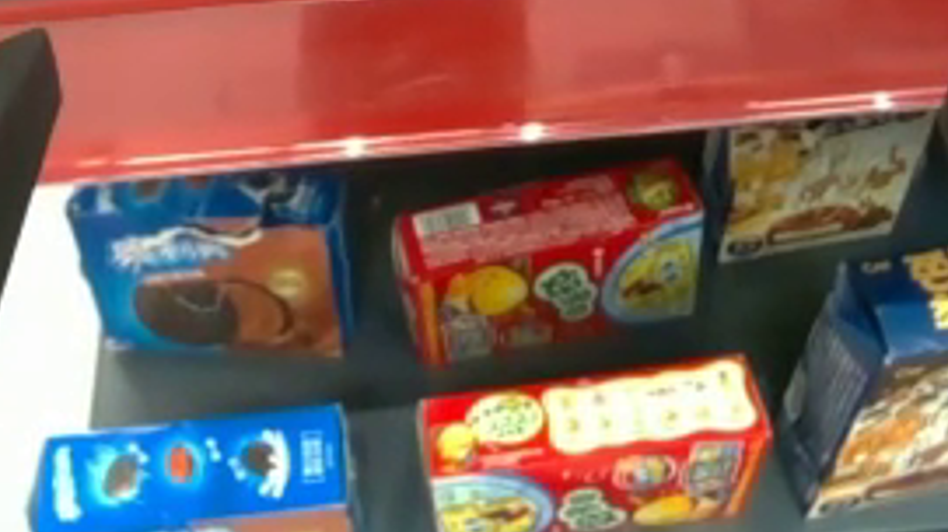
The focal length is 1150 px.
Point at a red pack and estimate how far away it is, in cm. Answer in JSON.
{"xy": [554, 260], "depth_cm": 56.3}
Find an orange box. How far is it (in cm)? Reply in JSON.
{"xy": [624, 449], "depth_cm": 47.4}
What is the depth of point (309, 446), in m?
0.486
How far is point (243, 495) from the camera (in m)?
0.477
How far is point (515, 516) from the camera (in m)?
0.501
